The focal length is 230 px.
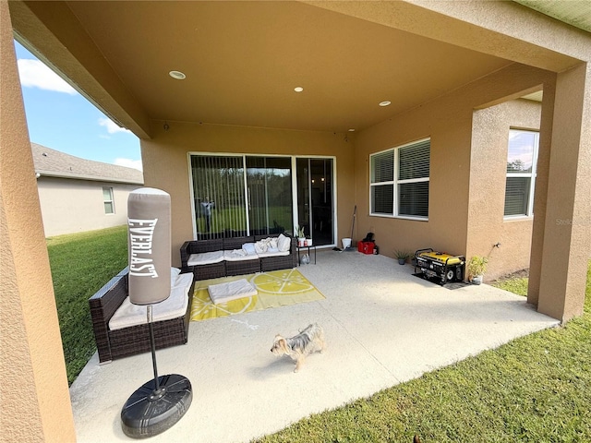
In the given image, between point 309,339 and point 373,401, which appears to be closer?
point 373,401

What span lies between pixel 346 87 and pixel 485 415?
3924 millimetres

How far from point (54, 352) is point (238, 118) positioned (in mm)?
4565

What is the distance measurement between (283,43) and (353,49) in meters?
0.79

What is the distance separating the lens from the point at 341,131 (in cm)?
608

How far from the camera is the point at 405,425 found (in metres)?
1.47

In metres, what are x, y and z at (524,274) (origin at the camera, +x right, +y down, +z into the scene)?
(4.10, 0.95, 4.07)

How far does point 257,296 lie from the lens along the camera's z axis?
3473mm

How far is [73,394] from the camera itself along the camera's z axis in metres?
1.80

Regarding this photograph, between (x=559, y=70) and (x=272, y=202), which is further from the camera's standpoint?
(x=272, y=202)

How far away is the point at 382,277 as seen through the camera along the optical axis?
415 centimetres

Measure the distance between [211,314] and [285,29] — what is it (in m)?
3.35

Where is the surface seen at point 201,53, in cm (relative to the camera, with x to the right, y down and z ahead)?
(-105, -189, 255)

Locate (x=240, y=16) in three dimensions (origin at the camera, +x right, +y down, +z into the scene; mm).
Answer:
(-491, -1836, 2035)

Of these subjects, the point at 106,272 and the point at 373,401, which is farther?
the point at 106,272

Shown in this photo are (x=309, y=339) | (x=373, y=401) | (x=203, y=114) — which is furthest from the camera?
(x=203, y=114)

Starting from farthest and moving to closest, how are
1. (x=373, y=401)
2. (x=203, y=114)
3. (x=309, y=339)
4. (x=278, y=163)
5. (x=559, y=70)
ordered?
1. (x=278, y=163)
2. (x=203, y=114)
3. (x=559, y=70)
4. (x=309, y=339)
5. (x=373, y=401)

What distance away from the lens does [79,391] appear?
1836 millimetres

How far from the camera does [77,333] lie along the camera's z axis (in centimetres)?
268

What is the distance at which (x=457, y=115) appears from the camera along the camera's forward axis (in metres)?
3.68

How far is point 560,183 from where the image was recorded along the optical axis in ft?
8.23

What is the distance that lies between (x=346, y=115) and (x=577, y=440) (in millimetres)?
4984

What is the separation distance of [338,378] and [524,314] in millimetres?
2584
